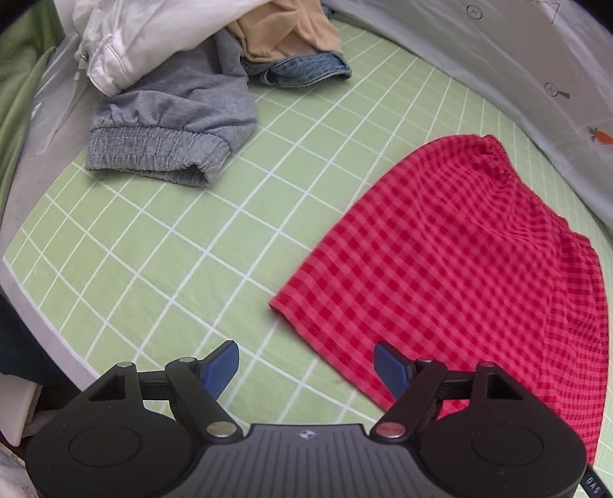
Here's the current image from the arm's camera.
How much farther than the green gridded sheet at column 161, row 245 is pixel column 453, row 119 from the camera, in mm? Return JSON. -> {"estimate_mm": 124}
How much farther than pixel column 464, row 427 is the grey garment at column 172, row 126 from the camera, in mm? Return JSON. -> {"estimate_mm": 166}
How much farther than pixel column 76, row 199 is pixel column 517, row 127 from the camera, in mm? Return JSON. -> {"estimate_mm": 172}
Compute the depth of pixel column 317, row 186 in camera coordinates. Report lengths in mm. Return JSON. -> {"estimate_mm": 264}
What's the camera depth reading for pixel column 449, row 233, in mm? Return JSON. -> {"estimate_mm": 272}
